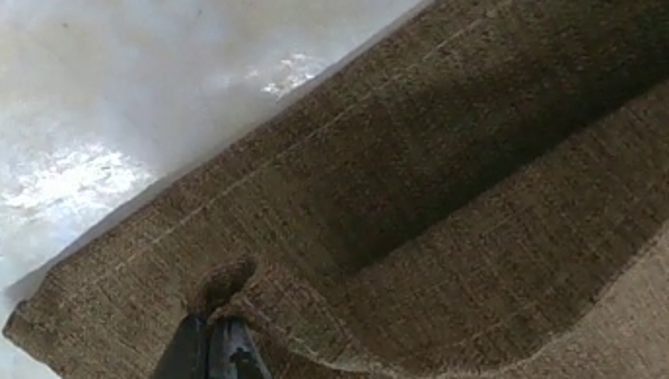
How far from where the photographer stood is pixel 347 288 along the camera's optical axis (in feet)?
0.550

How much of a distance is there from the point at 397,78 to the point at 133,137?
0.050 meters

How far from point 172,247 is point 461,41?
0.068 metres

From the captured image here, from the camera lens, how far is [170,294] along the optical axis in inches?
6.71

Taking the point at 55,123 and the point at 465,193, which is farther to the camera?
the point at 465,193

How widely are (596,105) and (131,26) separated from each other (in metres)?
0.090

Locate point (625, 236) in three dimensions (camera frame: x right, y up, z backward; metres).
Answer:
(0.052, -0.009, -0.161)

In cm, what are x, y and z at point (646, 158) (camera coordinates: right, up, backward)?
(5.6, 0.5, -16.3)

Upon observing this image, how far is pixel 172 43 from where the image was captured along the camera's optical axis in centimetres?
14.7

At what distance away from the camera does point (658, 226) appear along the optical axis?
0.160m

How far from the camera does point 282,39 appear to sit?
0.152m

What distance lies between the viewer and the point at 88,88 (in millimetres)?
148

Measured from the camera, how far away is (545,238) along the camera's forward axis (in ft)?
0.538

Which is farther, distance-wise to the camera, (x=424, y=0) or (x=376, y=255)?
(x=376, y=255)

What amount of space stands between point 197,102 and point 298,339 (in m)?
0.047

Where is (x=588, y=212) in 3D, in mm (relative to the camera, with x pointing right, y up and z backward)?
(46, -5, -163)

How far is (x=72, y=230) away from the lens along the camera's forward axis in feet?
0.534

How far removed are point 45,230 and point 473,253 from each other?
3.29 inches

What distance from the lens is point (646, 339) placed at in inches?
7.74
